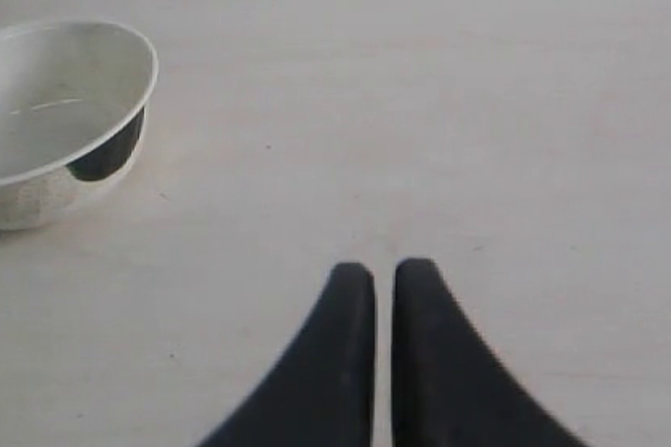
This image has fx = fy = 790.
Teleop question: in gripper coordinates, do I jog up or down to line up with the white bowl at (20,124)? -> Down
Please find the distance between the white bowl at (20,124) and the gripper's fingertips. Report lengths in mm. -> Roughly 348 mm
